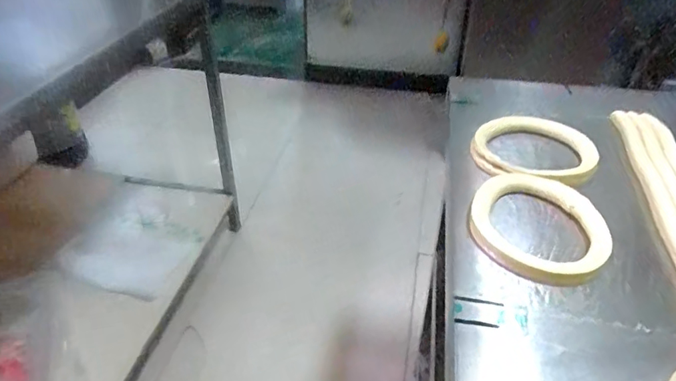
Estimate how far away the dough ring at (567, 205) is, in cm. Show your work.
Edges: (468, 229), (609, 229)
Physical size ~ 14.7 cm
Size in the image = 609 - 468 = 141 px
Focal length ~ 510 px
Depth = focal length * physical size / size in the image = 510 * 14.7 / 141 = 53.2 cm
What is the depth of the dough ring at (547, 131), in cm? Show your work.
Edges: (470, 140), (599, 157)
Physical size ~ 16.6 cm
Size in the image = sqrt((599 - 470)**2 + (157 - 140)**2) = 130 px
Depth = focal length * physical size / size in the image = 510 * 16.6 / 130 = 65.1 cm
